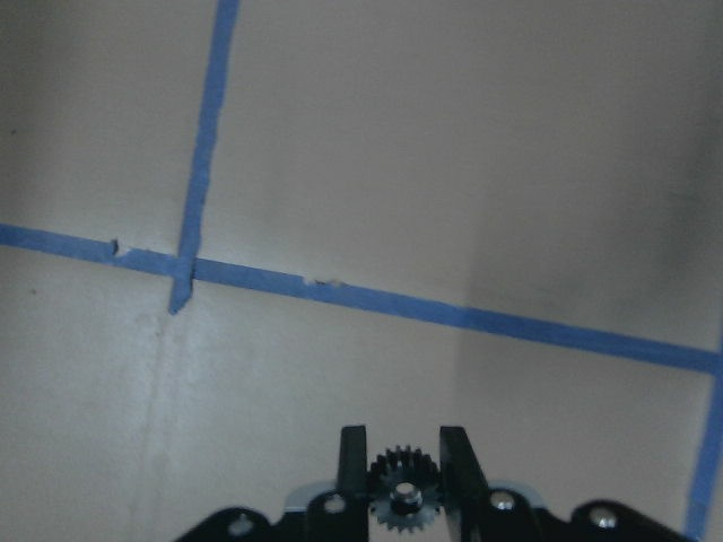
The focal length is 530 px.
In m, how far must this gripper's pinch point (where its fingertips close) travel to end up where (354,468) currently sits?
0.032

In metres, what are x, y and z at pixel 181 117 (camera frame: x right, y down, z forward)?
(-0.085, -0.071, 0.244)

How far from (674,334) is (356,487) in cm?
18.1

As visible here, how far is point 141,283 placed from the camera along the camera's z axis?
24.6 centimetres

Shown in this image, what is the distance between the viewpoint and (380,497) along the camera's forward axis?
148 mm

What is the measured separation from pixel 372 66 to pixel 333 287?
0.336 ft

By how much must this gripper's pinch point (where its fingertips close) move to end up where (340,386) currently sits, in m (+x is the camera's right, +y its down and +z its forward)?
(-0.022, -0.004, 0.082)

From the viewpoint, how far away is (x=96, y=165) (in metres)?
0.246

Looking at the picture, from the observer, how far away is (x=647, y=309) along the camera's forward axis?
0.235 m

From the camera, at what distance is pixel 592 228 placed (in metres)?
0.236

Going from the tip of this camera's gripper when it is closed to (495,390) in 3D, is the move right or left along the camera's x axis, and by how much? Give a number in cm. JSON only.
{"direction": "right", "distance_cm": 4.8}

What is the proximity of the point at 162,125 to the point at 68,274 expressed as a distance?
3.28 inches

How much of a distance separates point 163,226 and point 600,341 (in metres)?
0.207

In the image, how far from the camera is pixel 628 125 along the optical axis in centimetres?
23.4

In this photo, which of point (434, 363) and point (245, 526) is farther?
point (434, 363)

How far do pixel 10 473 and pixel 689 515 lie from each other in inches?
12.53

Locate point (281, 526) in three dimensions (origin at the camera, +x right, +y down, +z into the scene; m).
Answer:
(-0.018, 0.055, 0.114)

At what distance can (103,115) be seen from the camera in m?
0.246

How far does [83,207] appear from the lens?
0.810 feet

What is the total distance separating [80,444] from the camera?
249 millimetres

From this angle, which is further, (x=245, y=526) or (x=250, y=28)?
(x=250, y=28)

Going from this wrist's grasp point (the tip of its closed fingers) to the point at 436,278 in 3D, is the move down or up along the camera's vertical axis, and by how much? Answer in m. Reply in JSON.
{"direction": "up", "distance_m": 0.054}

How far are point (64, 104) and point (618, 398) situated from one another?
0.950 feet

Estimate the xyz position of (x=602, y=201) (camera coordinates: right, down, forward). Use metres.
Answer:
(0.107, -0.031, 0.235)
